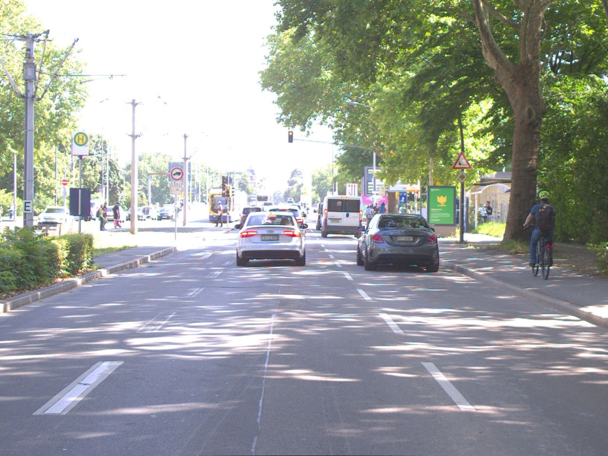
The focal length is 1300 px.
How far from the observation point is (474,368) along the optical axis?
42.3 ft

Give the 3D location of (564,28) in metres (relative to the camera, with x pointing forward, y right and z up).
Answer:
(43.74, 8.76, 6.67)

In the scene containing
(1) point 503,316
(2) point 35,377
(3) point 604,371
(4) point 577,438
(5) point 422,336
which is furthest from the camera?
(1) point 503,316

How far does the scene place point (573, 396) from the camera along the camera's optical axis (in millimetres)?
11019

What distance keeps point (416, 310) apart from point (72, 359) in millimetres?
8233

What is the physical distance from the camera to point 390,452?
26.9ft

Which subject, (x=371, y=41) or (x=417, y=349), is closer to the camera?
(x=417, y=349)

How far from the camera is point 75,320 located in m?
18.1

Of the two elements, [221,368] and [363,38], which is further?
[363,38]

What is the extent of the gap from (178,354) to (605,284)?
14.2 metres

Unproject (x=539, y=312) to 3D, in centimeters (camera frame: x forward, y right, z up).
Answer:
(2070, 374, -134)

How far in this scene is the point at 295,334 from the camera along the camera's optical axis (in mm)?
15661

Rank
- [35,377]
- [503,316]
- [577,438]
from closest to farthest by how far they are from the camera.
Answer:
[577,438] < [35,377] < [503,316]

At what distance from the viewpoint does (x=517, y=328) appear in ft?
56.7

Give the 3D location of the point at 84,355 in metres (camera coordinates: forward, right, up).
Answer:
(13.59, -2.29, -1.32)

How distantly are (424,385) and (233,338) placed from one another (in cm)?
430

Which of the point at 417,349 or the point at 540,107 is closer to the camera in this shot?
the point at 417,349

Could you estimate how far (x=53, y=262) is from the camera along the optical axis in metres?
24.5

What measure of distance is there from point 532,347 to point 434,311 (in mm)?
5208

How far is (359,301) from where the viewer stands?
862 inches

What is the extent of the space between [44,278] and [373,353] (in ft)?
35.9

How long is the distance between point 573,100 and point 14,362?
33.5 metres

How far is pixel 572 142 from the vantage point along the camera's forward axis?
44.7 meters
